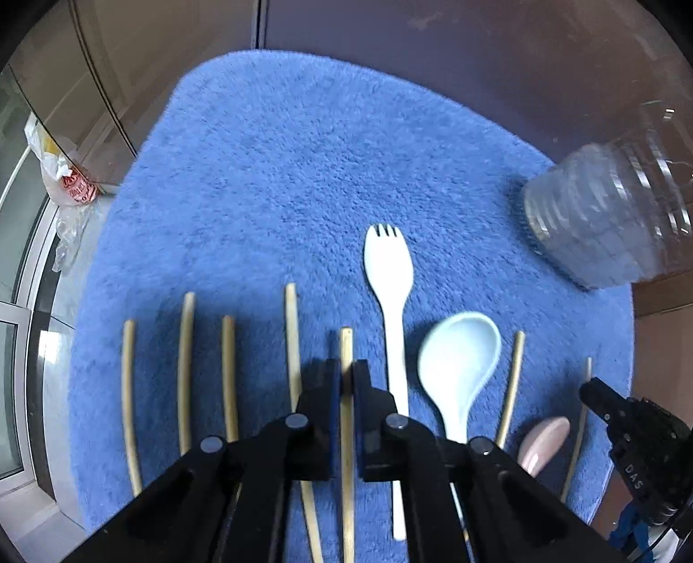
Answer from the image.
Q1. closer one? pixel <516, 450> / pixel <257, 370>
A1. pixel <257, 370>

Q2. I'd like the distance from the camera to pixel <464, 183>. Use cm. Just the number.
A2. 18.2

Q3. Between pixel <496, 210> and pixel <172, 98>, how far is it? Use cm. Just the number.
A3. 26.8

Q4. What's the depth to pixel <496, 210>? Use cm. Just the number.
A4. 18.4

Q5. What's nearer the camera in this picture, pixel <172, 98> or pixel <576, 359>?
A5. pixel <172, 98>

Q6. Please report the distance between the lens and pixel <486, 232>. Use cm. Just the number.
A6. 17.6

